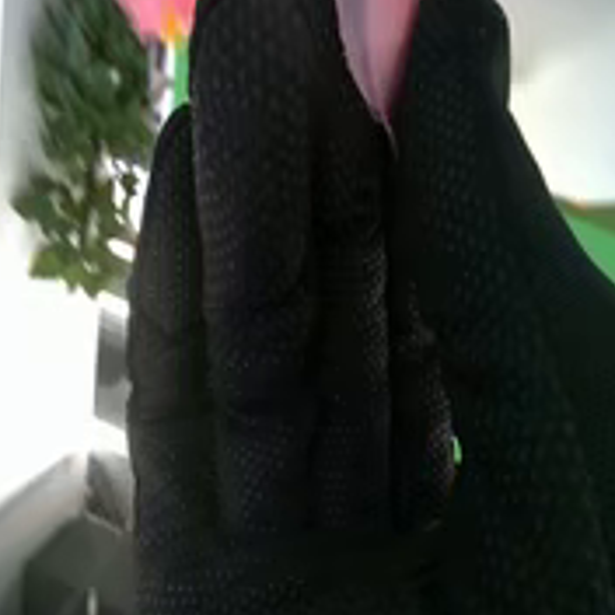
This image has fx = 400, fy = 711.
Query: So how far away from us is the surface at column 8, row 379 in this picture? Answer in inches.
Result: Around 104.4 in
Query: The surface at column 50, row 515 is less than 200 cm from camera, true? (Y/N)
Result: N
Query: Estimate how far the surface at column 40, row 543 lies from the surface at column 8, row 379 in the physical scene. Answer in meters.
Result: Around 0.930 m
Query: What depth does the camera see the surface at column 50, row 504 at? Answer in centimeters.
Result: Around 319.8 cm
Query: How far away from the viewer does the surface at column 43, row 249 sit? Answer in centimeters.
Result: Around 261.2 cm
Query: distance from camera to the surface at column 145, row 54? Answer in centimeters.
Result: Around 263.2 cm
